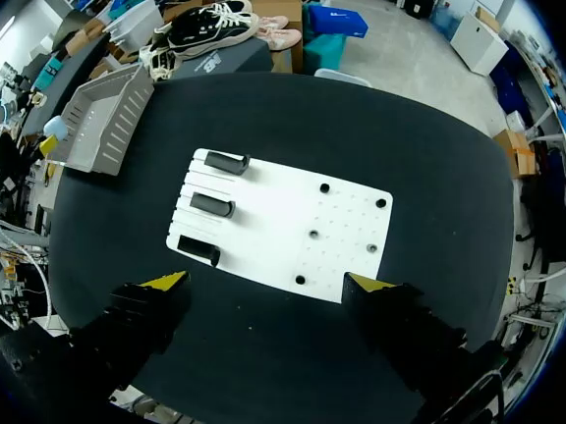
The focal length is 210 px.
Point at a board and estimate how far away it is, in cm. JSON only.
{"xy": [282, 225], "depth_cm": 26.4}
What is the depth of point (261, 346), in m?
0.24
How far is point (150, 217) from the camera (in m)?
0.30
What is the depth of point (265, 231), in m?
0.27
